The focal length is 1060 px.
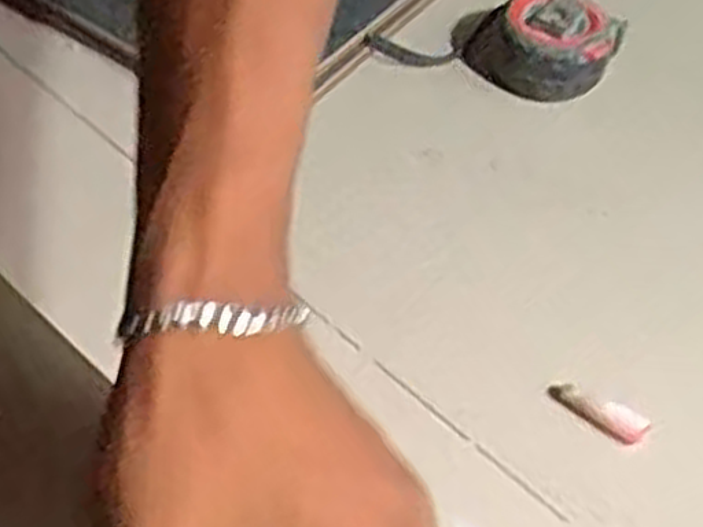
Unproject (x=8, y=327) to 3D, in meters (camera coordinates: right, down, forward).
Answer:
(-0.122, 0.023, 0.382)

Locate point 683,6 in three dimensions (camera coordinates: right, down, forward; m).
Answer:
(0.208, -0.161, 0.657)

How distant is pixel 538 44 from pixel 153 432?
34.5cm

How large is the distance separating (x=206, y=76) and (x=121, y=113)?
0.278 meters

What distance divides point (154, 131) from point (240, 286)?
0.189 feet

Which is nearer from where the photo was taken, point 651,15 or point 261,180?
point 261,180

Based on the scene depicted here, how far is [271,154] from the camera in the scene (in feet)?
0.935

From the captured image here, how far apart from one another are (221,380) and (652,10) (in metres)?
0.496

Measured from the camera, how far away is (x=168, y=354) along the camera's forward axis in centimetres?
26.5

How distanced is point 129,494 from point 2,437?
113 mm

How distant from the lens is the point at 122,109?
0.551 m

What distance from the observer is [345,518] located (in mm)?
273

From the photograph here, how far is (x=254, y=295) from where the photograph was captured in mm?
275

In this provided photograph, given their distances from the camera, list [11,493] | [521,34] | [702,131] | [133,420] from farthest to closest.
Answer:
[702,131], [521,34], [11,493], [133,420]

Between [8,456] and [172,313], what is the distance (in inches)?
4.50

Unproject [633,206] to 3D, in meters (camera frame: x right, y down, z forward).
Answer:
(0.186, -0.038, 0.690)

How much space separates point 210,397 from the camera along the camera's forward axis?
264 mm

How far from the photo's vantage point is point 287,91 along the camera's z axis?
11.38 inches

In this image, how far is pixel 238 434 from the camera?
0.865 feet

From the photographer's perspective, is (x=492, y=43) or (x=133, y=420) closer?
(x=133, y=420)

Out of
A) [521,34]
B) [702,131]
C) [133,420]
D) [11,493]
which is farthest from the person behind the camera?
[702,131]

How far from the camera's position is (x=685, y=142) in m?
0.657

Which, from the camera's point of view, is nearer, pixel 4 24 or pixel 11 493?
pixel 11 493
